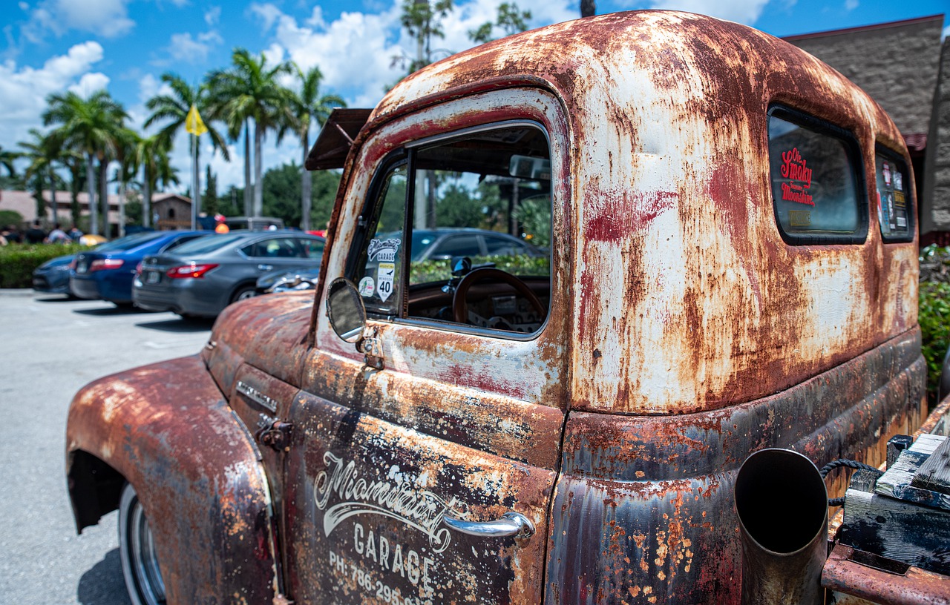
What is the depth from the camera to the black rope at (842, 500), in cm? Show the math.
Opposite edges: (829, 505), (876, 468)
True size parallel to the image plane ≈ 11.4 cm
Size in pixels = √((876 − 829)² + (505 − 468)²) = 60 px
Focal length ≈ 610 px
Depth = focal length × true size ÷ size in pixels = 610 × 11.4 ÷ 60 = 115.9 cm
